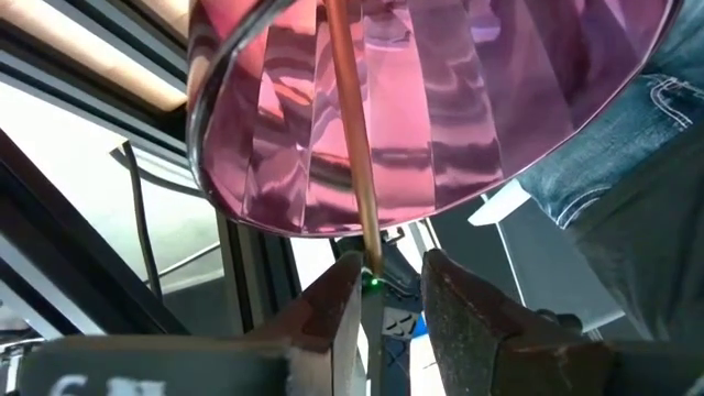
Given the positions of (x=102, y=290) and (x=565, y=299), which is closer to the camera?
(x=102, y=290)

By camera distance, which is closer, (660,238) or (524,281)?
(660,238)

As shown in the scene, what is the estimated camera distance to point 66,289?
9.7 cm

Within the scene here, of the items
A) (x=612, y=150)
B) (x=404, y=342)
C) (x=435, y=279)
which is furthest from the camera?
(x=612, y=150)

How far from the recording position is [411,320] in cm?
41.0

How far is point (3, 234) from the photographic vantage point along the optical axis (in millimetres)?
89

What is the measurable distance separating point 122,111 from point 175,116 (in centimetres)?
4.3

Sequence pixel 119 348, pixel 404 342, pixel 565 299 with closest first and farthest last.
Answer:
pixel 119 348 → pixel 404 342 → pixel 565 299

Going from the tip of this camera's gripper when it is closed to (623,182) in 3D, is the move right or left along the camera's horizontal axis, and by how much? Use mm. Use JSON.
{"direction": "right", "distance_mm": 336}

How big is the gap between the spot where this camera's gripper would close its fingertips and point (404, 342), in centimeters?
32.5

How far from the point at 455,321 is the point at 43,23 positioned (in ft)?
0.754

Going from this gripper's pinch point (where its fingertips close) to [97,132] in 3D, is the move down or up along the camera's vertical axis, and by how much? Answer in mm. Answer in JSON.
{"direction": "up", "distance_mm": 67}

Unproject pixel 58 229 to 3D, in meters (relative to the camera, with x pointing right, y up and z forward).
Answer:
(-0.083, -0.008, 0.099)

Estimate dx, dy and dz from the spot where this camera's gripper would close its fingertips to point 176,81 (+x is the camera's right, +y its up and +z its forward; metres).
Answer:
(-0.115, 0.089, 0.097)

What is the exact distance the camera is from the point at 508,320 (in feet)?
0.209

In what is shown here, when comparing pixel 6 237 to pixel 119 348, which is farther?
pixel 6 237

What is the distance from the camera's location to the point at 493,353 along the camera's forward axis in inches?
2.34

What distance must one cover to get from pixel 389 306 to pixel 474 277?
33.7 cm

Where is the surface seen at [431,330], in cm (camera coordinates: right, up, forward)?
(2.0, -3.3, 9.2)

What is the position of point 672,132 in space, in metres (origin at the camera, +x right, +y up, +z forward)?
(0.392, 0.085, 0.435)

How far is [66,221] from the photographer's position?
10.1cm

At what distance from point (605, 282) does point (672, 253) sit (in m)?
0.084

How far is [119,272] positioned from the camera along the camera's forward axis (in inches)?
4.35

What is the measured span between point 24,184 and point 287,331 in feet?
0.293

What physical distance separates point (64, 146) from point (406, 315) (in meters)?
0.353

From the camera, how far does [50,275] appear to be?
0.310ft

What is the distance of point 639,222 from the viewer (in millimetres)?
436
